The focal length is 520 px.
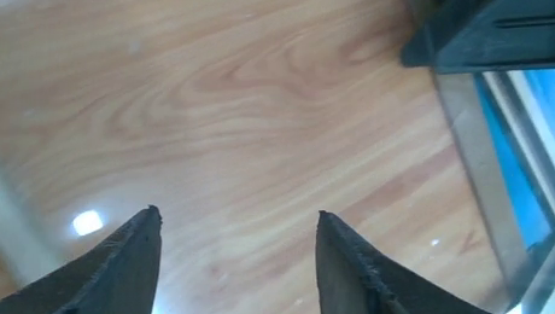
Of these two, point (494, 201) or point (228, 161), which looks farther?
point (494, 201)

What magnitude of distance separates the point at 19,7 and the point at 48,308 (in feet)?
0.705

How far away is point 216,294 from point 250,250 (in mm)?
31

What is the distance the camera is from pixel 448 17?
1.074 feet

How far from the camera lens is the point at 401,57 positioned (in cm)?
34.4

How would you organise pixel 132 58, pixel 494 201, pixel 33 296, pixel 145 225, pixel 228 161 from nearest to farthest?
pixel 33 296 → pixel 145 225 → pixel 132 58 → pixel 228 161 → pixel 494 201

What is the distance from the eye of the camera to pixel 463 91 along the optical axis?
0.383 meters

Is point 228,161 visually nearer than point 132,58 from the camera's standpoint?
No

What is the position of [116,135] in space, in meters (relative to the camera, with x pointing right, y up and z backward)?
(-0.084, 0.011, -0.266)

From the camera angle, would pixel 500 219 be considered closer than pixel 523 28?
No

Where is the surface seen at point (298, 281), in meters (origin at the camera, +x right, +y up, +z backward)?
(0.012, -0.075, -0.313)

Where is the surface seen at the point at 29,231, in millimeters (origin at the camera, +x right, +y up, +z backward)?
(-96, -29, -195)

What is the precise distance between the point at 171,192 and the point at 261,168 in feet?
0.183

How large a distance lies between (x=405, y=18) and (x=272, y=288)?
0.203 meters

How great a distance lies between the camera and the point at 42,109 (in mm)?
249

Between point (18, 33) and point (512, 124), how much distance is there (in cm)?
33.7

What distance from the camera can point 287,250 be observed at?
0.311 metres

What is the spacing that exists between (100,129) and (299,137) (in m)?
0.119

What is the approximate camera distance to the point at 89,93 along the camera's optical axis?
0.855 feet

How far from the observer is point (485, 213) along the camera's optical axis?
1.272 feet

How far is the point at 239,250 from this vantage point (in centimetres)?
29.6

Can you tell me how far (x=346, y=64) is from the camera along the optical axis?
33.9cm

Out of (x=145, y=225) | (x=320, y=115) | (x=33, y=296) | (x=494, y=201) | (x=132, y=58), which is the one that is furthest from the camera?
(x=494, y=201)
